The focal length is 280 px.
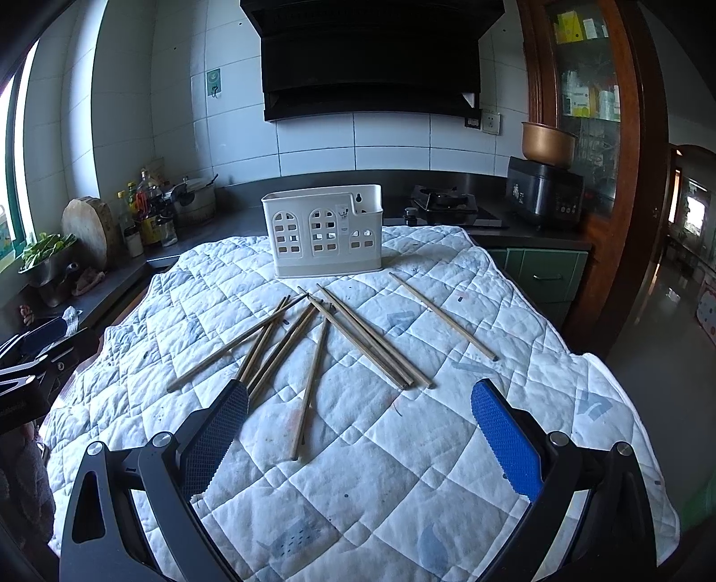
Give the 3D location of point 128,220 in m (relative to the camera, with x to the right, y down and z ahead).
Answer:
(-0.881, -0.327, 0.755)

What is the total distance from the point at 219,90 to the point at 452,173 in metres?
1.12

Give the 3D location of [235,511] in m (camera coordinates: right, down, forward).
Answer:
(-0.095, 0.162, 0.156)

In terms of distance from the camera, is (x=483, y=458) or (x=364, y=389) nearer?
(x=483, y=458)

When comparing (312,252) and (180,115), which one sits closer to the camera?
(312,252)

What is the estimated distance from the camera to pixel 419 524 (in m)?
0.15

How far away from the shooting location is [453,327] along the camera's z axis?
0.34m

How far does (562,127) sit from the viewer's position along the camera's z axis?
2.501 ft

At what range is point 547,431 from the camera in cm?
19.6

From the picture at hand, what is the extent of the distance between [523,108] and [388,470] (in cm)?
149.8

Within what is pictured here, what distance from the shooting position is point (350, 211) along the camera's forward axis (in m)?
0.42

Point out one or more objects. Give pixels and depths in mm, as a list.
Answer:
- stove (448,206): 889 mm

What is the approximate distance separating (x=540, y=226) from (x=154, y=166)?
164.9 cm

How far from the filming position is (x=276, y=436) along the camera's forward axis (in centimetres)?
22.1

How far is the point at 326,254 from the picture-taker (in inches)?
17.95

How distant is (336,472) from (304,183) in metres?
1.14

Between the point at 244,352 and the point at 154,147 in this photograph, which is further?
the point at 154,147

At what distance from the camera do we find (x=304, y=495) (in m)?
0.17
